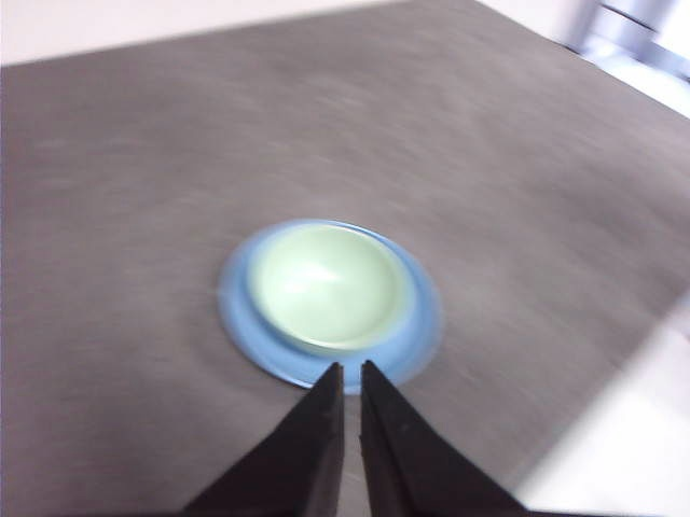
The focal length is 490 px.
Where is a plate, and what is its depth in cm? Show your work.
Location: (246, 329)
Opposite edges: (219, 288), (438, 323)
Size in pixels = √((438 − 219)² + (323 − 288)²) = 222 px
Real size ≈ 22.1 cm
Distance = focal length × real size / size in pixels = 490 × 22.1 / 222 = 48.8 cm
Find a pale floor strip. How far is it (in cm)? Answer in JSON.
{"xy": [636, 432], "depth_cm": 44.6}
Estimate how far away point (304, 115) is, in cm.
71.4
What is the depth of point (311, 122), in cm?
70.5
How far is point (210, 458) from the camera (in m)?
0.38
